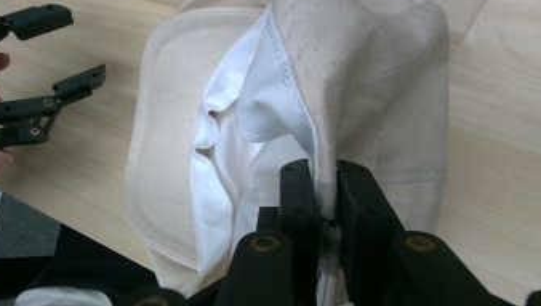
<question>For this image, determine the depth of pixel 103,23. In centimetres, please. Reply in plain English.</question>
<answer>The z-distance from the camera to pixel 103,23 is 32.3 cm.</answer>
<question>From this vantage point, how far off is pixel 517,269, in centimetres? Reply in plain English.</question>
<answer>Along the camera's viewing axis, pixel 517,269 is 20.8 cm out.</answer>
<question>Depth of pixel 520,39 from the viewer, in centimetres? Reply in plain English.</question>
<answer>Pixel 520,39 is at a depth of 21.0 cm.</answer>
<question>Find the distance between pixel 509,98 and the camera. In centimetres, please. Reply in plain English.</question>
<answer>The camera is separated from pixel 509,98 by 21.1 cm.</answer>
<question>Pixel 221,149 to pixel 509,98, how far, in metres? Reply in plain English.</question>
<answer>Pixel 221,149 and pixel 509,98 are 0.193 m apart.</answer>
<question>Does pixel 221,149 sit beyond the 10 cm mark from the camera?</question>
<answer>yes</answer>
